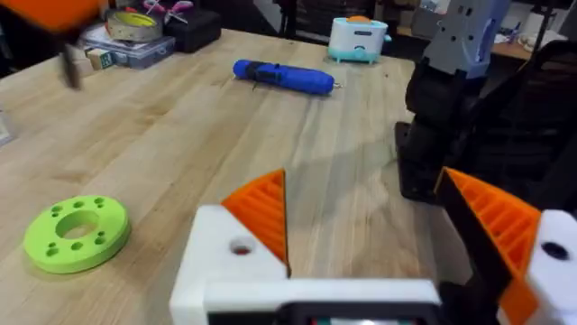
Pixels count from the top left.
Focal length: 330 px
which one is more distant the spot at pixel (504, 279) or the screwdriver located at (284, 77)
The screwdriver located at (284, 77) is the more distant one.
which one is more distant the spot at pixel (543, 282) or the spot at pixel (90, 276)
The spot at pixel (90, 276) is the more distant one.
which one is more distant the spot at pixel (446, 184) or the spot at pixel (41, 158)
The spot at pixel (41, 158) is the more distant one.
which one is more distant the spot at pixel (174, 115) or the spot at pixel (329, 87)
The spot at pixel (329, 87) is the more distant one.
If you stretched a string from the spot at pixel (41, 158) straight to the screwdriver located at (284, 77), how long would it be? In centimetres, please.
Around 41.8 centimetres.
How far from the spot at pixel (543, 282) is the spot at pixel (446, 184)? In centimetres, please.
approx 6.1 centimetres
